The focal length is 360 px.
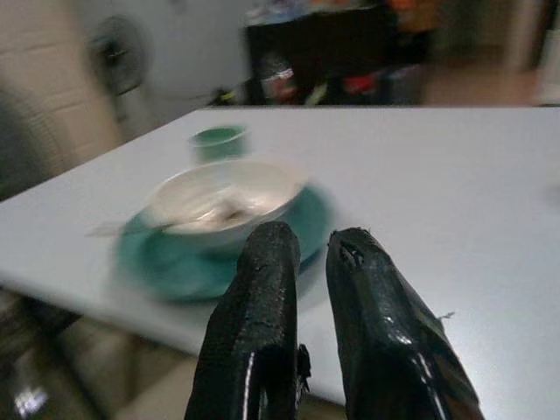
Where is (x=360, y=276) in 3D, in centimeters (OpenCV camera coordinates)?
(1.5, 1.3, 6.9)

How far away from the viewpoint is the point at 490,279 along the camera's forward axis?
31.6cm

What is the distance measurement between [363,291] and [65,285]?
42.1cm

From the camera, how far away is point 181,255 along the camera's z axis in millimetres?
384

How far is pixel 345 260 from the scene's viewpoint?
7.6 centimetres

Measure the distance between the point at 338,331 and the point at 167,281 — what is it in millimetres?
292

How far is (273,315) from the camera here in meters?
0.062

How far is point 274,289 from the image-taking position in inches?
2.60

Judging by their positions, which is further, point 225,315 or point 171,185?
point 171,185

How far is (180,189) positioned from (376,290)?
0.370 meters

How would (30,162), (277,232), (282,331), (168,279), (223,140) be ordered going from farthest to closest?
(30,162) → (223,140) → (168,279) → (277,232) → (282,331)

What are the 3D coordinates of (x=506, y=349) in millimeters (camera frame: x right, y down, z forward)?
(162, 101, 256)

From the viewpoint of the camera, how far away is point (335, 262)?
0.082m

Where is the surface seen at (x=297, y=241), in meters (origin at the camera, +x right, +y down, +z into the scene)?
(0.004, 0.009, 0.096)

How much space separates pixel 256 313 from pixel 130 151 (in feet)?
2.642

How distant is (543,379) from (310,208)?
0.243m

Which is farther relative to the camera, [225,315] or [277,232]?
[277,232]

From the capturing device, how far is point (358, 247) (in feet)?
0.248

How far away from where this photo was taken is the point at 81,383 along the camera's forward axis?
0.822 metres

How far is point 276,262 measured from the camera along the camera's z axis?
7.3cm

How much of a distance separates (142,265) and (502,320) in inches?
12.90

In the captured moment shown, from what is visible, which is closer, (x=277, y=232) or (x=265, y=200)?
(x=277, y=232)

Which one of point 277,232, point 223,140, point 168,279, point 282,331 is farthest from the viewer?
point 223,140
